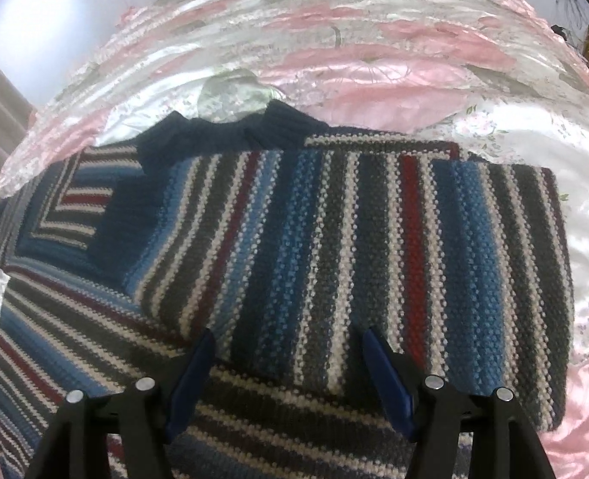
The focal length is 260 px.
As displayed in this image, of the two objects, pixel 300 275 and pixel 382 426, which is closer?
pixel 382 426

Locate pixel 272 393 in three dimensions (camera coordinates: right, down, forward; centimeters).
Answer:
(-1.1, 7.9, 11.9)

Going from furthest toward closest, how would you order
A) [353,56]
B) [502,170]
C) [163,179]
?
[353,56] > [163,179] > [502,170]

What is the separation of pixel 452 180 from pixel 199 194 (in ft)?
0.581

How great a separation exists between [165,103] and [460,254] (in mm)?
326

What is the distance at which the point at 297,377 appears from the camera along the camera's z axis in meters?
0.116

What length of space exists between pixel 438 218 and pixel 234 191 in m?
0.135

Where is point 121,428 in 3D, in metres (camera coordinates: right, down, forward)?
(-0.046, 0.049, 0.045)

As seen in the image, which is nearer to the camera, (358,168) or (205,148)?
(358,168)

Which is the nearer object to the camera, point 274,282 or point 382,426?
point 382,426

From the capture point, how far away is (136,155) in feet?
0.756

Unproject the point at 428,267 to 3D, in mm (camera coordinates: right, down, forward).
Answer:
(71, 14, 126)

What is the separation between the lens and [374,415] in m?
0.102

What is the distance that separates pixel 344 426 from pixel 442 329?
6.8 cm

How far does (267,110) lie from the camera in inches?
8.38

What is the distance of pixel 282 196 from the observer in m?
0.170

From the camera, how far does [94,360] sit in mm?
135

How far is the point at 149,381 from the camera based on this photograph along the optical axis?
67 millimetres

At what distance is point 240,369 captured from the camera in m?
0.127

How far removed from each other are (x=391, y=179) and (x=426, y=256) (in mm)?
54

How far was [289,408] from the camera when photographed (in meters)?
0.113

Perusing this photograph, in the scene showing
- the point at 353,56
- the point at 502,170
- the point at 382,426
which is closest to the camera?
the point at 382,426

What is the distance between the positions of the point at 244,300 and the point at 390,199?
105 millimetres
